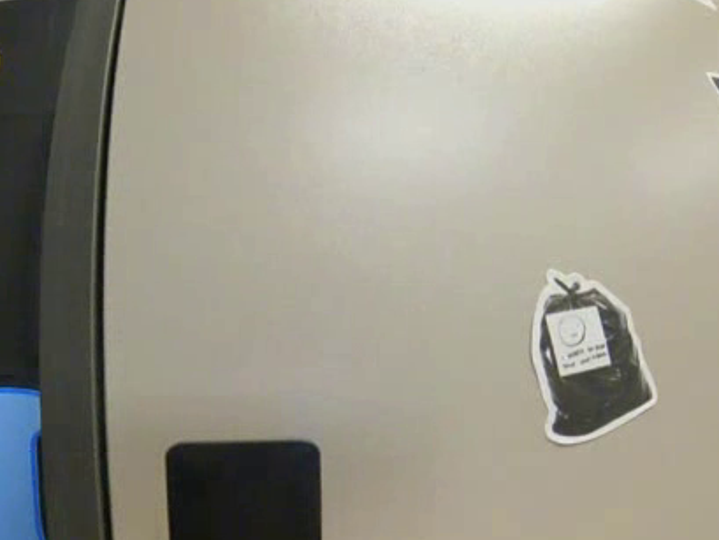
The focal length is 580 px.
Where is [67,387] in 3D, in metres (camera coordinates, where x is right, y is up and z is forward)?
(-0.069, -0.029, 0.118)

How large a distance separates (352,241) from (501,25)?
0.145m

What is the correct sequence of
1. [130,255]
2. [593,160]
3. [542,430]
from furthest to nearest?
1. [593,160]
2. [542,430]
3. [130,255]

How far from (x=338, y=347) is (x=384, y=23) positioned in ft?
0.458

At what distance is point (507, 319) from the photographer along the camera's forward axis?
0.165 meters

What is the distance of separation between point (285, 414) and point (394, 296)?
0.155 ft

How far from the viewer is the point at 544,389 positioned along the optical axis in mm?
163

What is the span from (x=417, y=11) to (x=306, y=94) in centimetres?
7.9

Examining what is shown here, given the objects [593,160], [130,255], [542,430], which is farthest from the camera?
[593,160]

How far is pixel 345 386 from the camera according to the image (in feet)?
0.466

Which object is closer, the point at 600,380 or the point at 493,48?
the point at 600,380

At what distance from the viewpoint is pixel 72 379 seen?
0.390 feet

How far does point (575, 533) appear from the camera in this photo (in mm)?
158

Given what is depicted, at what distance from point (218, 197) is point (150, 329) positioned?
4.5cm

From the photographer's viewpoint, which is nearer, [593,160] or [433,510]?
[433,510]

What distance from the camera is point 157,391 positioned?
0.126 metres

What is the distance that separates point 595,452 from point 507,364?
4.9cm

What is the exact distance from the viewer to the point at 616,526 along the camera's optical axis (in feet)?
0.548

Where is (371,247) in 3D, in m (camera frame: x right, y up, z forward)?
(0.004, 0.007, 0.158)

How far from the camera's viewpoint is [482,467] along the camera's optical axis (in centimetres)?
14.9

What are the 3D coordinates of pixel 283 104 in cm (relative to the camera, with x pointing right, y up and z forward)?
(-2.0, 5.8, 16.4)

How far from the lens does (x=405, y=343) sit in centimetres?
15.1

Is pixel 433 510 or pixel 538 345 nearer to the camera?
pixel 433 510
